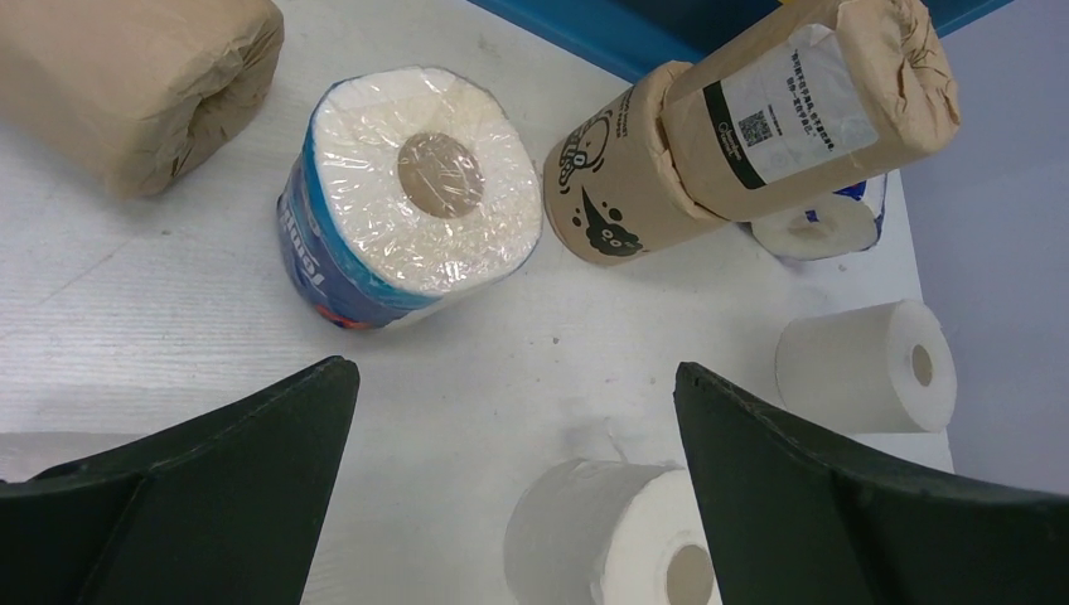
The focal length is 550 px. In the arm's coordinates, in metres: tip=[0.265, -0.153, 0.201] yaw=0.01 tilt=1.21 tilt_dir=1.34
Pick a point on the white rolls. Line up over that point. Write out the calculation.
White rolls: pixel (618, 543)
Going straight down, the gripper lands at: (343, 411)
Error right in the image ≈ 0.112 m
Error up in the image ≈ -0.065 m
Image right, in the arm's axes = (cos(yaw), sin(yaw)) = (cos(0.01), sin(0.01)) = (1.000, 0.010)
Image up, in the arm's axes = (-sin(yaw), cos(yaw)) = (-0.010, 1.000)
Move = error right × image right + error up × image up = 0.112 × (1.000, 0.010) + (-0.065) × (-0.010, 1.000) = (0.113, -0.064) m
New position = tip + move = (0.265, -0.153) + (0.113, -0.064) = (0.378, -0.217) m
Distance to move = √(0.113² + (-0.064)²) = 0.130 m
Lined up before the move (within 0.02 m)? 0.130 ≥ 0.02, so no
